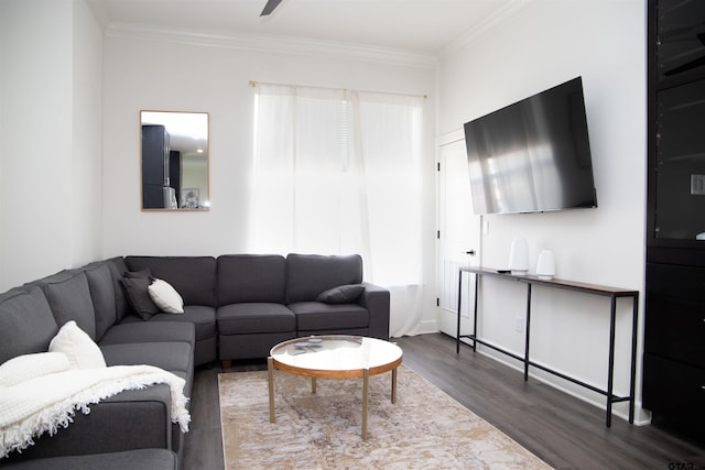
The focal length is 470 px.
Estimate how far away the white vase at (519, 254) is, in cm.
360.9
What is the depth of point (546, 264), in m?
3.367
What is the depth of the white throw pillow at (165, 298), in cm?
373.2
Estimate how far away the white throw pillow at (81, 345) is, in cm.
194.3
